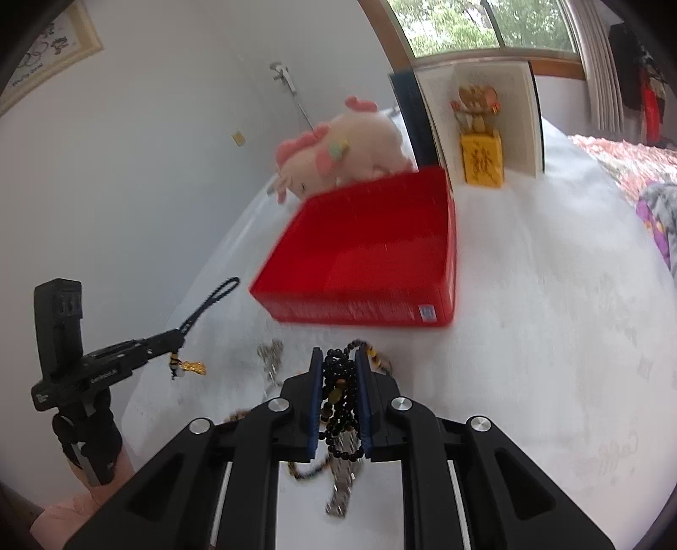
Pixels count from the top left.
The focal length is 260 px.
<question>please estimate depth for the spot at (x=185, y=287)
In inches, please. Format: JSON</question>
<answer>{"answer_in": 47.0}</answer>
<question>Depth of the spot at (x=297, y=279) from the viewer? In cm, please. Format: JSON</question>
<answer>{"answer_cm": 41.2}</answer>
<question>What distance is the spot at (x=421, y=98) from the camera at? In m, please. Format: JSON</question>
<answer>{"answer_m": 0.313}</answer>
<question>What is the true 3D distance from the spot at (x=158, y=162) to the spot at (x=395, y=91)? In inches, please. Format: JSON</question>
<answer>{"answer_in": 49.2}</answer>
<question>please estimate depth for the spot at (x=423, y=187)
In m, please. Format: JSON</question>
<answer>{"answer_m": 0.367}</answer>
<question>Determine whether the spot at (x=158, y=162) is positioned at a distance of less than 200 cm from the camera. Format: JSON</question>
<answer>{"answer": true}</answer>
